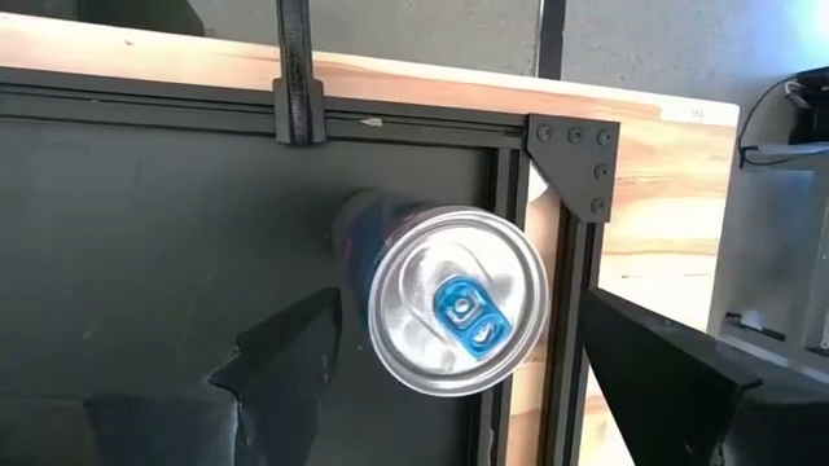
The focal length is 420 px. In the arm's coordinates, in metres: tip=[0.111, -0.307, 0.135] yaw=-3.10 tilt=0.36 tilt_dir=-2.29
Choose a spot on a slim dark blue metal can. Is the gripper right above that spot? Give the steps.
Slim dark blue metal can: pixel (446, 300)
Spot straight below the gripper: (459, 305)
Gap right in the image ≈ -0.004 m
Gap up in the image ≈ 0.001 m
Image right, in the arm's axes = (cos(yaw), sin(yaw)) = (cos(-3.10), sin(-3.10)) = (-0.999, -0.042)
Image up, in the arm's axes = (-sin(yaw), cos(yaw)) = (0.042, -0.999)
Move = gap right × image right + gap up × image up = -0.004 × (-0.999, -0.042) + 0.001 × (0.042, -0.999) = (0.004, -0.001) m
Goal = tip + move = (0.111, -0.307) + (0.004, -0.001) = (0.115, -0.308) m
Distance to move = √(0.004² + (-0.001)²) = 0.004 m
Lined up (within 0.02 m)? 0.004 < 0.02, so yes
